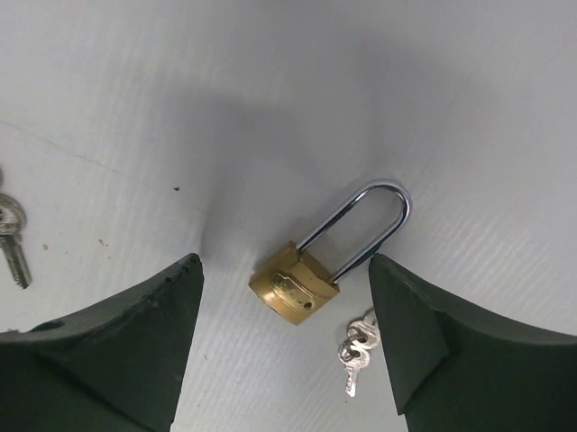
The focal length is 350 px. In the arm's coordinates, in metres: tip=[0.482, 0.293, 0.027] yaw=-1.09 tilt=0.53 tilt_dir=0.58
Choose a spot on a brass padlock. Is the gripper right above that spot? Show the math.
Brass padlock: at (293, 283)
Where the gripper would land: (286, 259)
Error right in the picture ≈ 0.003 m
Error up in the picture ≈ -0.006 m
Picture right, in the arm's axes = (cos(yaw), sin(yaw)) = (cos(-1.09), sin(-1.09)) = (0.462, -0.887)
Picture up, in the arm's axes = (-sin(yaw), cos(yaw)) = (0.887, 0.462)
Move = error right * picture right + error up * picture up = 0.003 * (0.462, -0.887) + (-0.006) * (0.887, 0.462) = (-0.004, -0.005) m
New position = tip + move = (0.482, 0.293) + (-0.004, -0.005) = (0.478, 0.288) m
Length of the move = sqrt((-0.004)^2 + (-0.005)^2) = 0.006 m
Lined up (within 0.02 m)? 0.006 < 0.02, so yes
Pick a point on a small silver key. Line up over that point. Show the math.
Small silver key: at (13, 218)
Where the gripper would land: (286, 259)
Error right in the picture ≈ -0.117 m
Error up in the picture ≈ 0.017 m
Picture right, in the arm's axes = (cos(yaw), sin(yaw)) = (cos(-1.09), sin(-1.09)) = (0.462, -0.887)
Picture up, in the arm's axes = (-sin(yaw), cos(yaw)) = (0.887, 0.462)
Move = error right * picture right + error up * picture up = -0.117 * (0.462, -0.887) + 0.017 * (0.887, 0.462) = (-0.039, 0.112) m
New position = tip + move = (0.482, 0.293) + (-0.039, 0.112) = (0.443, 0.405) m
Length of the move = sqrt((-0.039)^2 + 0.112^2) = 0.119 m
Lined up before moving (within 0.02 m)? 0.119 >= 0.02, so no
